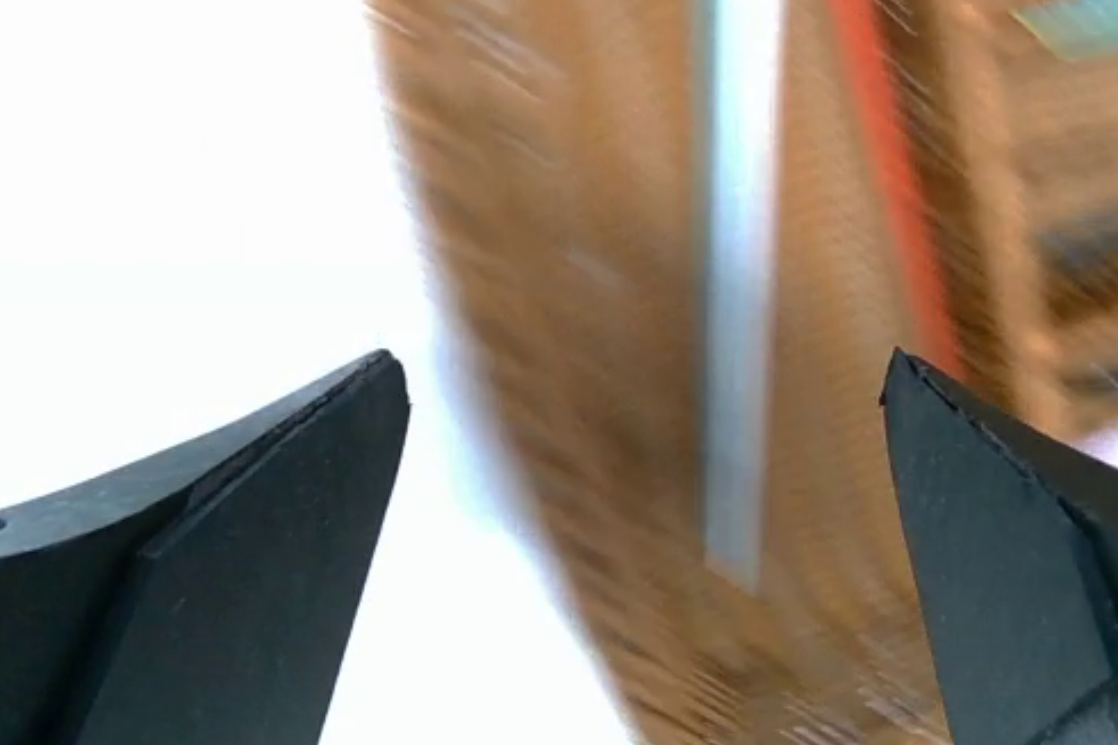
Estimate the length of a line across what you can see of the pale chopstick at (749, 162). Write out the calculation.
True size ≈ 1.9 cm
Endpoints: (712, 161), (778, 164)
Apparent size = √((778 − 712)² + (164 − 161)²) = 66 px
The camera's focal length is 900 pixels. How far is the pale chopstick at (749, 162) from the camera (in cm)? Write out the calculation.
Distance from the camera = focal length × true size ÷ apparent size = 900 × 1.9 ÷ 66 = 25.9 cm
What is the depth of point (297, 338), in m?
0.26
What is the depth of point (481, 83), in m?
0.24
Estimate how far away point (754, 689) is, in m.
0.28
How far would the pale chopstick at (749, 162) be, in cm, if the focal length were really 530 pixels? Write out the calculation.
Distance from the camera = focal length × true size ÷ apparent size = 530 × 1.9 ÷ 66 = 15.3 cm
